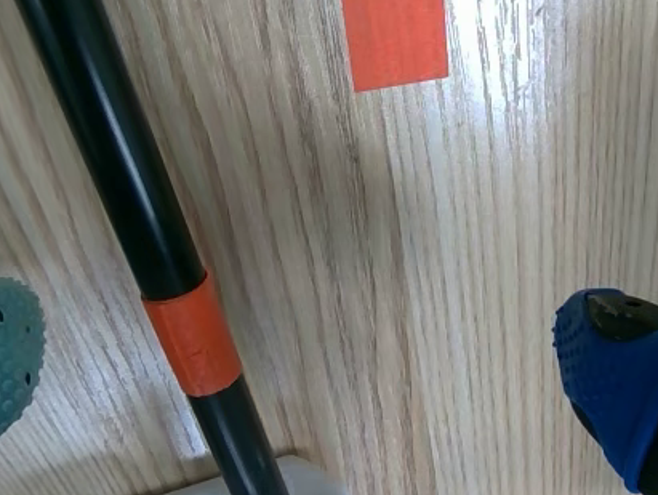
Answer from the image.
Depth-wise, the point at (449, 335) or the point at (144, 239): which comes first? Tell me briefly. The point at (144, 239), it seems.
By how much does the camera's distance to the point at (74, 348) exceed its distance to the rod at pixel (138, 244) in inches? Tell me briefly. Close to 1.3 inches.
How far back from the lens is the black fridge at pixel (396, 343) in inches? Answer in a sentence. I can't see the black fridge here.
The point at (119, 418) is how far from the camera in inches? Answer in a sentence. The depth is 5.9 inches.
